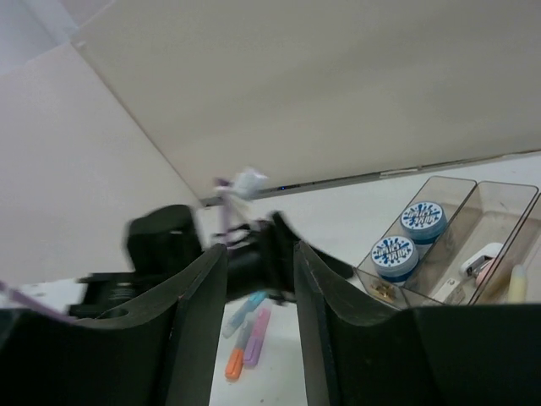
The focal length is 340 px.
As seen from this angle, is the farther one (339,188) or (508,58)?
(339,188)

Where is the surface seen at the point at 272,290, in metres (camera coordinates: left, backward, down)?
(-0.001, -0.350, 0.089)

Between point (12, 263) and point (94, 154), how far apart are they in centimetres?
31.5

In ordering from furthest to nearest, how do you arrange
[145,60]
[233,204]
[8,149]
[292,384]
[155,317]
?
[145,60] > [8,149] > [292,384] > [233,204] > [155,317]

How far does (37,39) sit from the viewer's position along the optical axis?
0.826 meters

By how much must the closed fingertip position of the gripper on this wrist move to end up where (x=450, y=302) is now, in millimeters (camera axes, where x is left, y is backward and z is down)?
(-233, -275, 105)

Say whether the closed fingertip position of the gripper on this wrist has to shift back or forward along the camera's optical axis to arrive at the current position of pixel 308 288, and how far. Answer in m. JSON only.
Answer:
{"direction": "back", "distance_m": 0.054}

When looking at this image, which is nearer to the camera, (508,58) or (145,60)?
(508,58)

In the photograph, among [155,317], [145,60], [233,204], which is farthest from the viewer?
[145,60]

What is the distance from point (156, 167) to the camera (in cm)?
100.7

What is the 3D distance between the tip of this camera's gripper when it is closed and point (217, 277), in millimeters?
30

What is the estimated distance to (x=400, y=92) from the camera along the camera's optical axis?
63.3 centimetres

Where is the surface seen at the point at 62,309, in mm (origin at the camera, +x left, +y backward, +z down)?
(191, -301, 95)

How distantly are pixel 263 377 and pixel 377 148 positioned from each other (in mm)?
513

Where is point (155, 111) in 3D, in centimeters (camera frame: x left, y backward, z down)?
(32.2, -91.5, -25.9)

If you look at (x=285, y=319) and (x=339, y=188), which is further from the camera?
(x=339, y=188)

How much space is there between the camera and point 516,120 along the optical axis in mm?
588

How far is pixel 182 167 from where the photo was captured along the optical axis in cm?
104.2

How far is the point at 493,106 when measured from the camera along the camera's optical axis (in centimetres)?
58.8

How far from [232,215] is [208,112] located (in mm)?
548

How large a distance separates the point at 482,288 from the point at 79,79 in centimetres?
96.9

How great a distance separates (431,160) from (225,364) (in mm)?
571

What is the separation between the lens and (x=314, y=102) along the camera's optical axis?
71.9 cm

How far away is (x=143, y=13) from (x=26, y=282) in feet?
2.091

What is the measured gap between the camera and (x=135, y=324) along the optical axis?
0.199 feet

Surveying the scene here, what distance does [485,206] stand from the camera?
52.3cm

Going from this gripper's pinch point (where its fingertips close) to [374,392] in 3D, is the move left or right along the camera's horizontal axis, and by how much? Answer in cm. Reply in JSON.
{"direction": "right", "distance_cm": 1.9}
